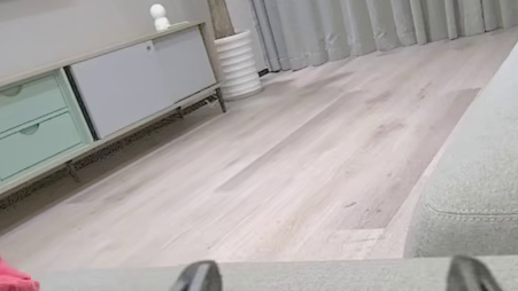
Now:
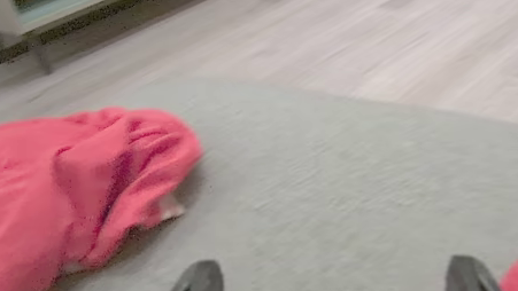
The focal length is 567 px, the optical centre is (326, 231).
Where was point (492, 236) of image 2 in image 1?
out of view
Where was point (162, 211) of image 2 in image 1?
out of view
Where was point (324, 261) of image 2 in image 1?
out of view
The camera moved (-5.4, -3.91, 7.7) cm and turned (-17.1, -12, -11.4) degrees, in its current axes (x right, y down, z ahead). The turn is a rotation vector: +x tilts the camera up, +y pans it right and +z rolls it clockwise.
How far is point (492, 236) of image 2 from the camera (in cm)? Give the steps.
Match in image 1: out of view, so can't triangulate
Depth by eye ≈ 25.1 cm
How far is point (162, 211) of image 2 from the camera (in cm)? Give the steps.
Match in image 1: out of view, so can't triangulate
Depth by eye ≈ 30.5 cm
